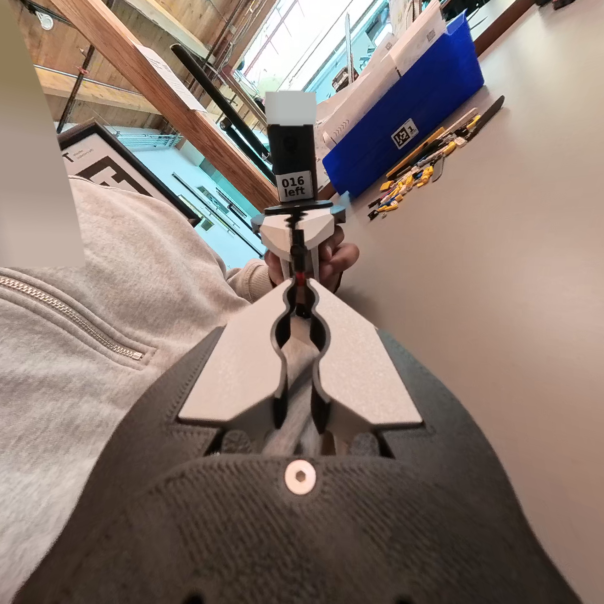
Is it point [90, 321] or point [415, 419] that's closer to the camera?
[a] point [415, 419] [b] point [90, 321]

a

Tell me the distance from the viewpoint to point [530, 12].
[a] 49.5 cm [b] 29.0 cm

a

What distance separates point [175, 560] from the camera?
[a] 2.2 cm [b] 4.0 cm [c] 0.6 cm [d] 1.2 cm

b

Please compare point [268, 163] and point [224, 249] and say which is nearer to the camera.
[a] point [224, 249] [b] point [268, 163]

b

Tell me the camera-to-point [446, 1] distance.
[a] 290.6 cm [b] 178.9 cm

a

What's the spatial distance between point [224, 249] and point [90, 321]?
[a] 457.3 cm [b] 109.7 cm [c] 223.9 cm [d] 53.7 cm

a

